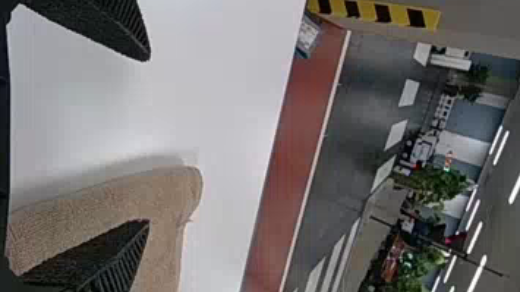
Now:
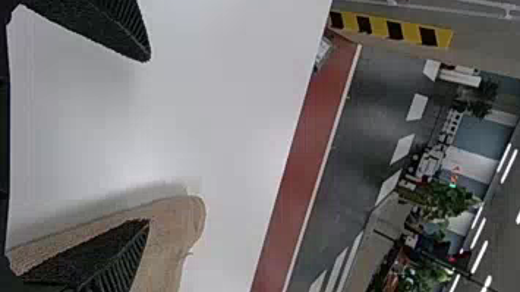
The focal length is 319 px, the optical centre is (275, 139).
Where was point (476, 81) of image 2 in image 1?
[467, 65]
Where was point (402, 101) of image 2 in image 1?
[393, 87]
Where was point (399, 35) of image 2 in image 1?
[387, 18]
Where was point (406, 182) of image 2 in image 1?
[401, 168]
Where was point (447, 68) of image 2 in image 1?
[437, 52]
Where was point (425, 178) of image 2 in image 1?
[419, 163]
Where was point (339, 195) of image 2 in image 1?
[334, 183]
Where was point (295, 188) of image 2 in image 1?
[290, 177]
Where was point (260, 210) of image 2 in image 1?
[250, 190]
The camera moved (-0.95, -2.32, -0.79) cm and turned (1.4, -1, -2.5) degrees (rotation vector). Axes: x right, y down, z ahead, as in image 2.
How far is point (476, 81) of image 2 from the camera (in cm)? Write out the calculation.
In image 1: (467, 65)
Lens distortion: small
Without the rotation = (467, 65) rotated by (-1.4, 1, 2.5) degrees = (477, 81)
Shift in x = 477 - 476 = 1 px, too small to triangulate
Depth ~ 739.6 cm
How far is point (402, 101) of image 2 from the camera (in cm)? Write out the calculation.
In image 1: (393, 87)
Lens distortion: small
Without the rotation = (393, 87) rotated by (-1.4, 1, 2.5) degrees = (401, 100)
Shift in x = 401 - 402 = -1 px, too small to triangulate
Depth ~ 517.0 cm
